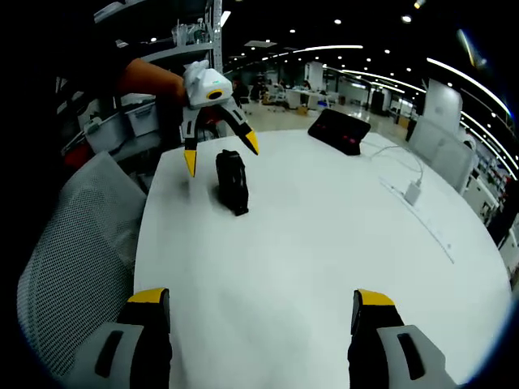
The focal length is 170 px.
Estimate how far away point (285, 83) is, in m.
4.16
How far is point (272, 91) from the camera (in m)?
3.93
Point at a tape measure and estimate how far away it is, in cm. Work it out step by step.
Location: (230, 179)
Edge pixels: (229, 151), (235, 215)
Size in pixels = sqrt((235 - 229)^2 + (215 - 151)^2) = 64 px
Real size ≈ 11.6 cm
Distance from the camera = focal length * real size / size in pixels = 170 * 11.6 / 64 = 30.8 cm
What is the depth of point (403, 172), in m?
0.42
